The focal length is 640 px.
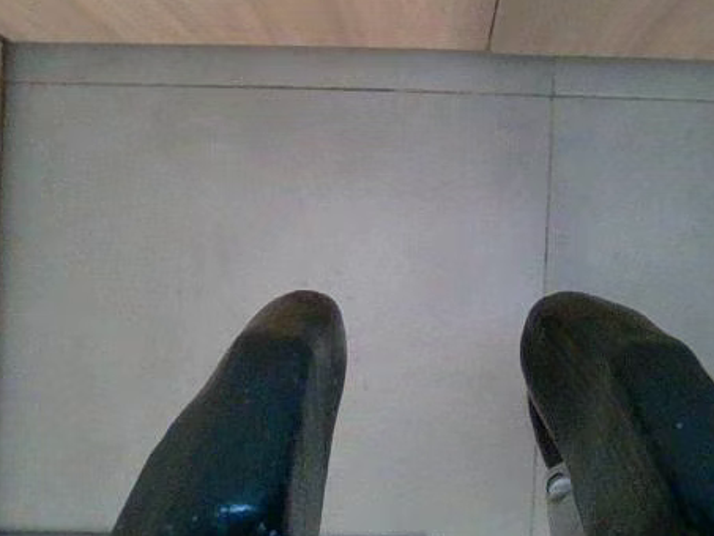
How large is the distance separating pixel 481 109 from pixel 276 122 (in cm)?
21.4

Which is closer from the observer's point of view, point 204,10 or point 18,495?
point 204,10

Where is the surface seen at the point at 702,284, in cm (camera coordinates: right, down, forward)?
(35.2, 1.7, 62.8)

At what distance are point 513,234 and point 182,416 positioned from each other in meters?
0.615

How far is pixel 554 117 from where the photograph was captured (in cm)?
64.9

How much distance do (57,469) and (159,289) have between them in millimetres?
223

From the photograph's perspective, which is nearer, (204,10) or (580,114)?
(204,10)

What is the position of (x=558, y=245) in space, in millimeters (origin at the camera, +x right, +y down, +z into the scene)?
(208, -24, 648)

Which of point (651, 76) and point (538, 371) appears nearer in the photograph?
point (538, 371)

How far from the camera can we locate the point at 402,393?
0.657m

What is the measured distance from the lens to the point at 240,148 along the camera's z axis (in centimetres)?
68.2

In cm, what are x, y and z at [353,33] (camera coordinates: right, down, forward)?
(-0.3, -22.0, 60.4)

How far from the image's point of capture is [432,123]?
662 mm

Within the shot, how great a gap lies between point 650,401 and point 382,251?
23.75 inches

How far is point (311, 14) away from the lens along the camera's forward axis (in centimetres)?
56.8

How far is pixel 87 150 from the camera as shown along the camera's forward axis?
69.6cm

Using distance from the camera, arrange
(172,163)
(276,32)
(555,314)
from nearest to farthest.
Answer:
1. (555,314)
2. (276,32)
3. (172,163)

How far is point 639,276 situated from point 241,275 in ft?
1.352

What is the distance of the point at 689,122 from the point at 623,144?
0.230 ft

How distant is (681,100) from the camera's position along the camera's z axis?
0.631m

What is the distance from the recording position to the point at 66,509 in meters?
0.698

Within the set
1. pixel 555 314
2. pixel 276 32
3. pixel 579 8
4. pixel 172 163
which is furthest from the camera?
pixel 172 163

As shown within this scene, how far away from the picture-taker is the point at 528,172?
652mm
